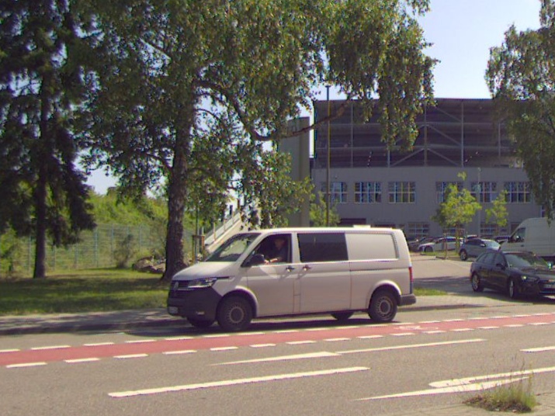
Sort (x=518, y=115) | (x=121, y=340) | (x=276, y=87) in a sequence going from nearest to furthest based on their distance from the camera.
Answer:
(x=121, y=340) < (x=276, y=87) < (x=518, y=115)

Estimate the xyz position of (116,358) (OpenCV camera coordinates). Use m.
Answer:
(-2.06, 1.87, 10.04)

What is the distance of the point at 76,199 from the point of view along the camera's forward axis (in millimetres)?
25805

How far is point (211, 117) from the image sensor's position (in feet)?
82.8

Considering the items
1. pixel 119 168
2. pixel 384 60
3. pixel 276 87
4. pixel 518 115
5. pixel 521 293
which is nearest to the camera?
pixel 276 87

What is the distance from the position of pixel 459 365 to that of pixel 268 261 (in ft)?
21.9

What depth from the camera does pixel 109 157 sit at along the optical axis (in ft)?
90.1

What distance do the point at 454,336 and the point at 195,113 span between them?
13788 mm

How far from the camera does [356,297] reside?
51.5 feet

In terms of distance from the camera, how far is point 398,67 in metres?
19.2

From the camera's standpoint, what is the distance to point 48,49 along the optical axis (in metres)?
25.9

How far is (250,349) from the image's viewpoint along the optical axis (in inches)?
420

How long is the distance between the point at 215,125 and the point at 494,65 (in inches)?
672

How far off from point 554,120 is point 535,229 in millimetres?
5264

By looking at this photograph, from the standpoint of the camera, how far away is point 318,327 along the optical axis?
13.6 metres

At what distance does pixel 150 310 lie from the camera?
1695 centimetres

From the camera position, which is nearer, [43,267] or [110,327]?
[110,327]

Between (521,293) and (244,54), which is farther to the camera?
(521,293)

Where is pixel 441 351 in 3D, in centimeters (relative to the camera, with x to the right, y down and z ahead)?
(218, 183, 993)

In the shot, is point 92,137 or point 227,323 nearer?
point 227,323

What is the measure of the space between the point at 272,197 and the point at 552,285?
9393mm

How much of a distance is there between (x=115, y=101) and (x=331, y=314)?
35.9ft

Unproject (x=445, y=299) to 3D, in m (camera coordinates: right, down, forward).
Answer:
(4.61, 2.39, 20.51)
